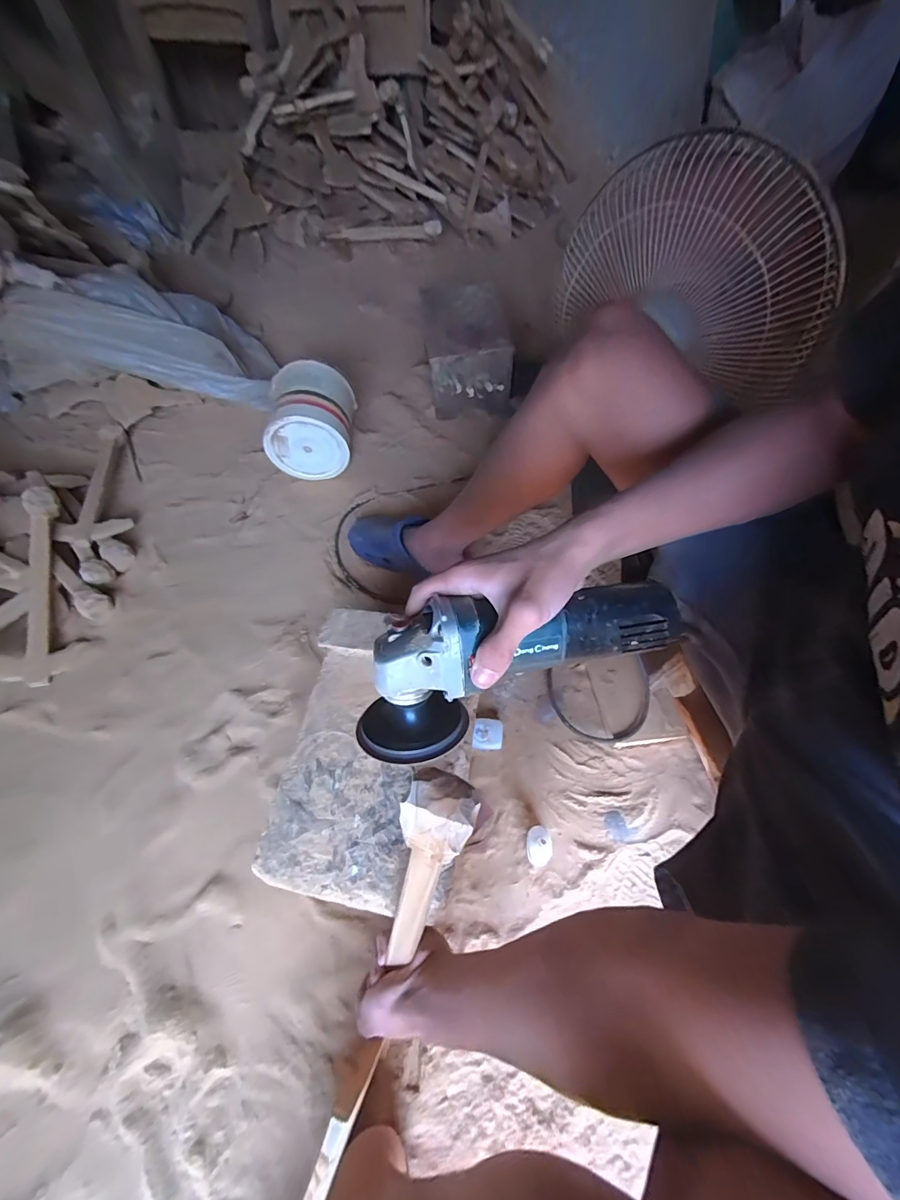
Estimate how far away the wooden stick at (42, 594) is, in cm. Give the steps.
Opposite edges: (37, 474), (40, 687)
Actual size: about 39.2 cm
Size in the image = sqrt((40 - 37)^2 + (687 - 474)^2) = 213 px
Focal length: about 420 px
Distance = focal length * actual size / size in the image = 420 * 39.2 / 213 = 77.3 cm
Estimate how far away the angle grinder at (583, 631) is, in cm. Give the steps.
Opposite edges: (356, 738), (666, 589)
Actual size: about 27.5 cm
Size in the image = sqrt((666 - 356)^2 + (738 - 589)^2) = 344 px
Distance = focal length * actual size / size in the image = 420 * 27.5 / 344 = 33.6 cm
